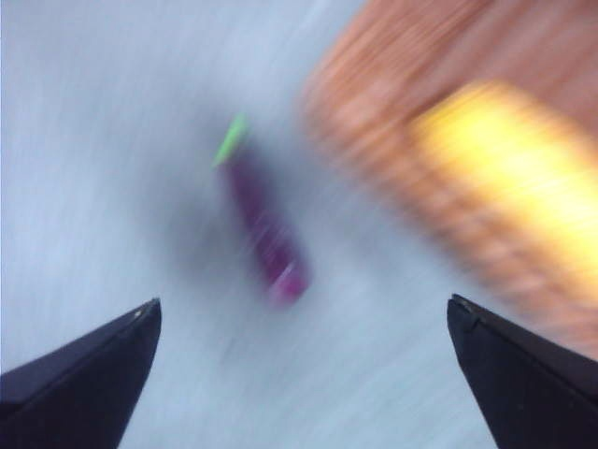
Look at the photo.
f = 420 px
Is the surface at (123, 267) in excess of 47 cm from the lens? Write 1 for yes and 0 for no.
0

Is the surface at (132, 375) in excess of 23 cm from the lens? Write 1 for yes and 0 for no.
0

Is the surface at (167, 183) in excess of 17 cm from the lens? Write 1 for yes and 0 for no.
1

